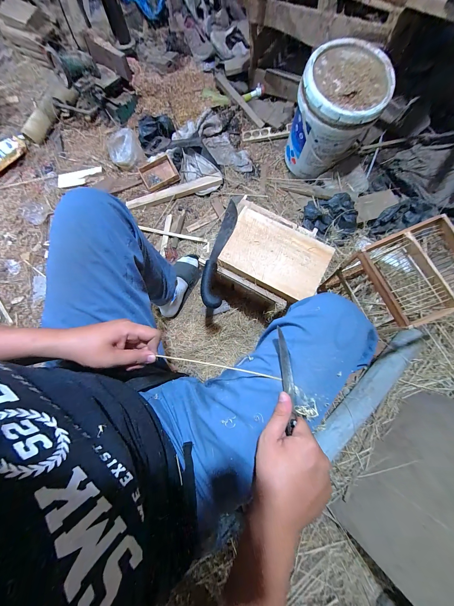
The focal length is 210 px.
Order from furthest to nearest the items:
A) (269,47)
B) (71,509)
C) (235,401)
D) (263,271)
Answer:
1. (269,47)
2. (263,271)
3. (235,401)
4. (71,509)

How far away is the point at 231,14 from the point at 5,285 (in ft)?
6.244

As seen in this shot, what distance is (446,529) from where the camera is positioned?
49.3cm

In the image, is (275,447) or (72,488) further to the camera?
(275,447)

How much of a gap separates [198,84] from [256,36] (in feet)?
1.089

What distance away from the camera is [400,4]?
693 mm

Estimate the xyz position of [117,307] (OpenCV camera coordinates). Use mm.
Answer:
(-203, 8, 400)

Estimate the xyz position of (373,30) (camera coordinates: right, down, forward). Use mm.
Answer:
(516, -957, 754)

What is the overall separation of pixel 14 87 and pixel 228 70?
1.198 metres

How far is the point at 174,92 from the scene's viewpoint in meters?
1.075

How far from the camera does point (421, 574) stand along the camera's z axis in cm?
47.1

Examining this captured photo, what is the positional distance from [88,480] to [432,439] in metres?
0.860

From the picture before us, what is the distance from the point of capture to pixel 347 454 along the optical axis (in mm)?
671

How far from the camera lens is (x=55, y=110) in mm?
1059

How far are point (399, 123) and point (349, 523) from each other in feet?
5.448

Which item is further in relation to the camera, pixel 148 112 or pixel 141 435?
pixel 148 112

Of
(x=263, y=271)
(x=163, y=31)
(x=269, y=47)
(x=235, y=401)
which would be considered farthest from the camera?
(x=163, y=31)

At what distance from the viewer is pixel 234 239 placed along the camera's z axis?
63.7 centimetres

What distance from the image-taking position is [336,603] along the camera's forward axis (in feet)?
1.976

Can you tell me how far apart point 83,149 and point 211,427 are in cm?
138.6

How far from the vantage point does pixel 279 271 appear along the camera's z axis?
1.995ft

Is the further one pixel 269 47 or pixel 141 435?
pixel 269 47

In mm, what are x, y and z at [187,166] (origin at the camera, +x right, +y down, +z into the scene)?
(-179, -621, 978)
